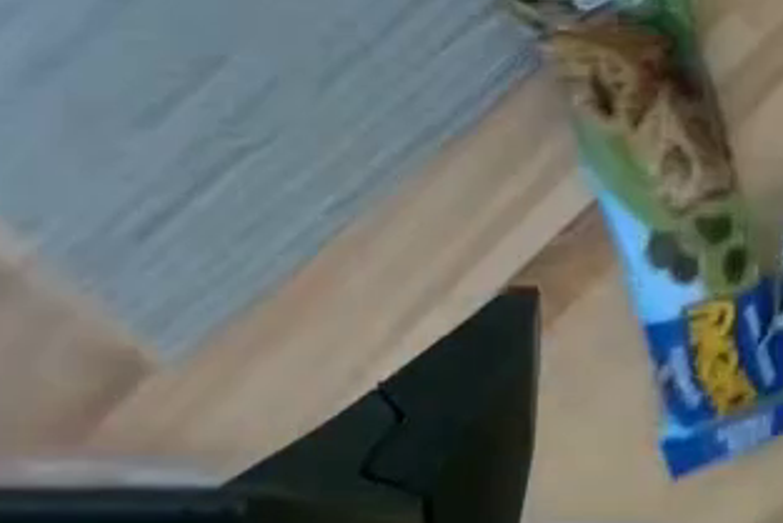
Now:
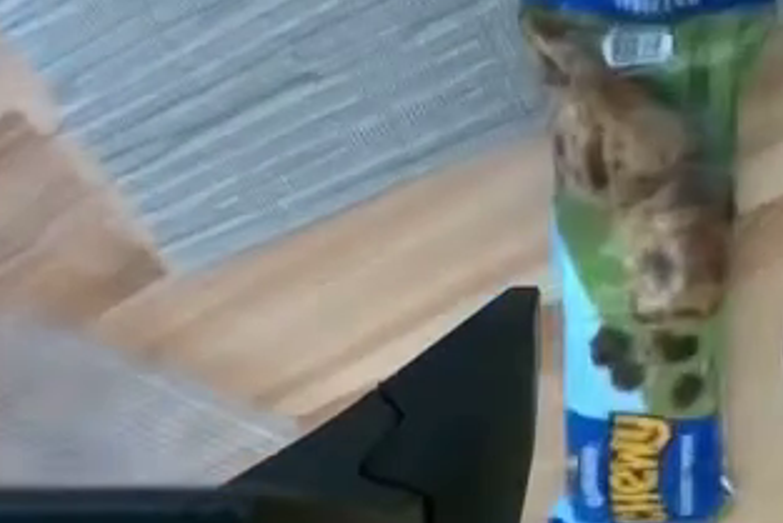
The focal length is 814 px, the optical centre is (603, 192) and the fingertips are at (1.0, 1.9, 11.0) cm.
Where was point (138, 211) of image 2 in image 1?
[117, 317]
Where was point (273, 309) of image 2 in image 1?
[259, 370]
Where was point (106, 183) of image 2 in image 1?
[84, 299]
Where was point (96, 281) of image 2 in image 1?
[88, 398]
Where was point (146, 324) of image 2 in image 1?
[146, 419]
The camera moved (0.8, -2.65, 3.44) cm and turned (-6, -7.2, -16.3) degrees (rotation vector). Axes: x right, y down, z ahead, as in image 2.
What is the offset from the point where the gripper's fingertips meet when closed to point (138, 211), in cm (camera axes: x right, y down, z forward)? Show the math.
Match in image 1: (117, 317)
Lens distortion: small
Without the rotation = (117, 317) rotated by (6, 7.2, 16.3) degrees = (244, 109)
Parallax in x = 244 − 138 = 106 px
Pixels from centre = 244 − 603 = -359 px
Depth = (focal length × move right − pixels from centre × move ahead) / parallax = (814 × 0.8 − (-359) × 3.44) / 106 = (651.2 − (-1234.96)) / 106 = 1886.16 / 106 = 17.8 cm
Right of the camera = (x − centre x) × depth / focal length = (138 − 603) × 17.8 / 814 = -10.2 cm
Down from the camera = (y − centre y) × depth / focal length = (211 − 192) × 17.8 / 814 = 0.4 cm
Offset = (right, down, depth) − fingertips = (-10.2, 0.4, 17.8) − (1.0, 1.9, 11.0) = (-11.2, -1.5, 6.8) cm
Would the fingertips close on that exact spot? no
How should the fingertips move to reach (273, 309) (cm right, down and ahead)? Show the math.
Match in image 1: (259, 370)
Lens distortion: small
Without the rotation = (259, 370) rotated by (6, 7.2, 16.3) degrees = (354, 194)
Parallax in y = 194 − 309 = -115 px
Pixels from centre = 194 − 192 = 2 px
Depth = (focal length × move down − pixels from centre × move ahead) / parallax = (814 × (-2.65) − 2 × 3.44) / (-115) = (-2157.1 − 6.88) / (-115) = -2163.98 / (-115) = 18.8 cm
Right of the camera = (x − centre x) × depth / focal length = (273 − 603) × 18.8 / 814 = -7.6 cm
Down from the camera = (y − centre y) × depth / focal length = (309 − 192) × 18.8 / 814 = 2.7 cm
Offset = (right, down, depth) − fingertips = (-7.6, 2.7, 18.8) − (1.0, 1.9, 11.0) = (-8.6, 0.8, 7.8) cm
Would the fingertips close on that exact spot? no
